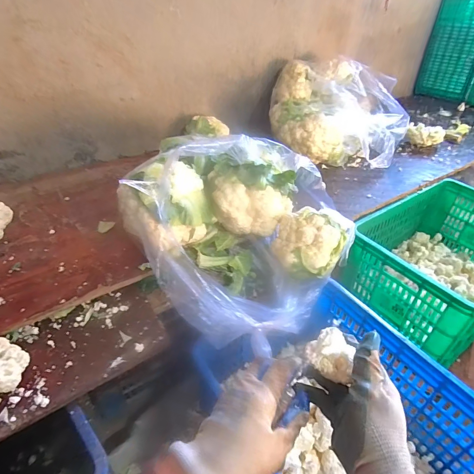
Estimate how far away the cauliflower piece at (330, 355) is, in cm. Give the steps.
Endpoints: (307, 342), (350, 381)
Real size ≈ 6.6 cm
Apparent size = √((350 - 307)² + (381 - 342)²) = 58 px
Focal length ≈ 320 px
Depth = focal length · real size / apparent size = 320 · 6.6 / 58 = 36.4 cm
